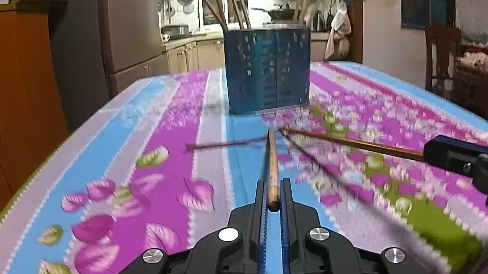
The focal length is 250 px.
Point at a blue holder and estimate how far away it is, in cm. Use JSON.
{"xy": [267, 62], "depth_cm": 38.5}
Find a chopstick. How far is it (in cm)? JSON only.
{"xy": [296, 131], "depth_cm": 34.1}
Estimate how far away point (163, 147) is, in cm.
31.1
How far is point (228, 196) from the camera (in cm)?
22.2
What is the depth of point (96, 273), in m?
0.125
